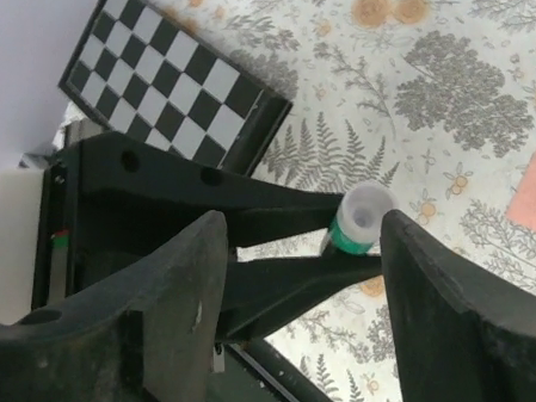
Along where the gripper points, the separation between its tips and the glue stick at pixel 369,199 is 2.2cm.
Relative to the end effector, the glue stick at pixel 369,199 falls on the right.
